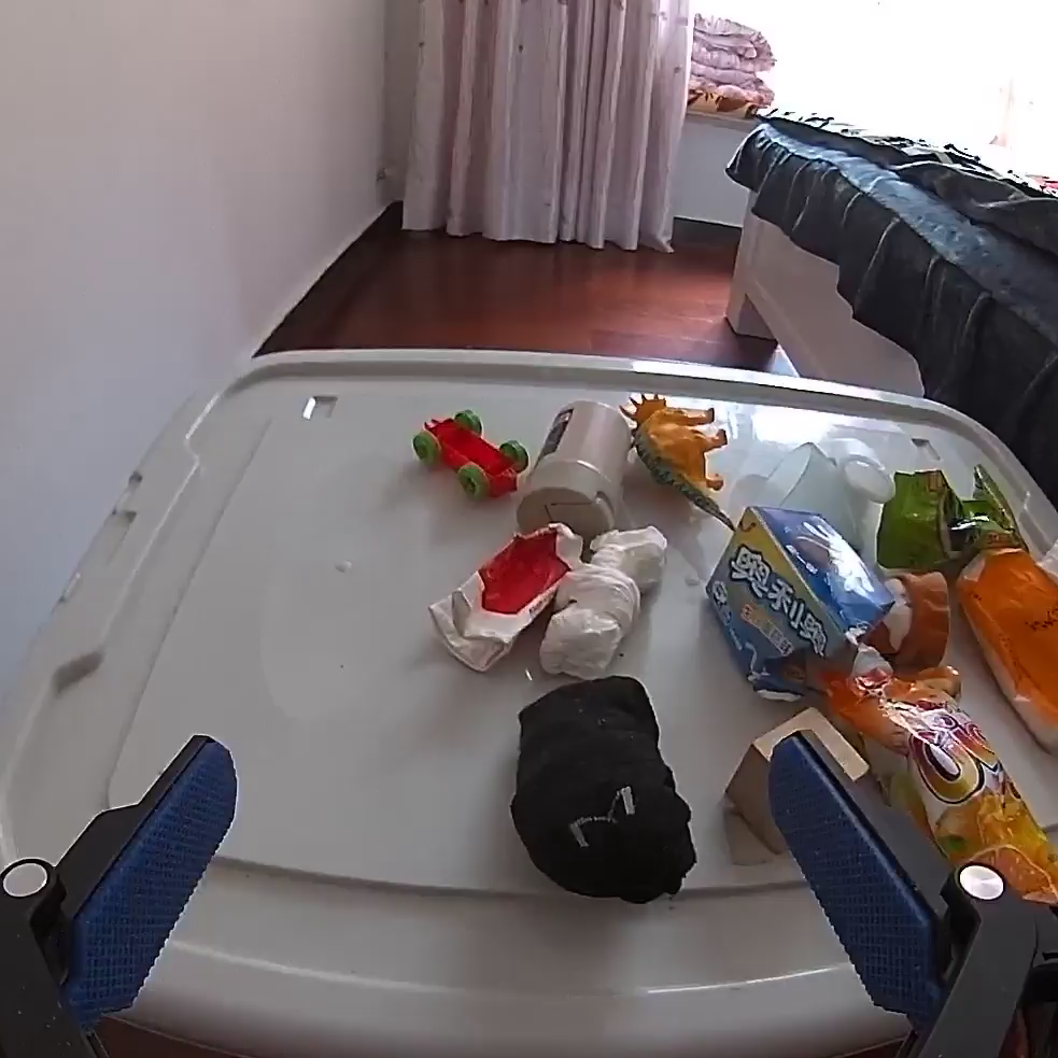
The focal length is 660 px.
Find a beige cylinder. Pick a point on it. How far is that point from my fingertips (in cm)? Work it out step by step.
Where the fingertips would meet: pixel (503, 734), depth ~ 13.1 cm
Beige cylinder: pixel (576, 482), depth ~ 31.9 cm
Forward = object depth - fingertip depth = 31.9 - 13.1 = 18.8 cm
Right of the fingertips ~ 3.5 cm
Down from the fingertips ~ -7.3 cm
Distance = sqrt(forward**2 + right**2 + down**2) = sqrt(18.8**2 + 3.5**2 + (-7.3)**2) = 20.5 cm
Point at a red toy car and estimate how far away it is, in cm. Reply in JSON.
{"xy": [470, 455], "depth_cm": 37.3}
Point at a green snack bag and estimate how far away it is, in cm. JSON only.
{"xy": [936, 515], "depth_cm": 31.0}
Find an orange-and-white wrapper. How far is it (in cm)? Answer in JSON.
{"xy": [1039, 644], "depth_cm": 26.2}
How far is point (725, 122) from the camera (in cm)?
163.3
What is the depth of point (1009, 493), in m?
0.404
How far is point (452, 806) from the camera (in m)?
0.235
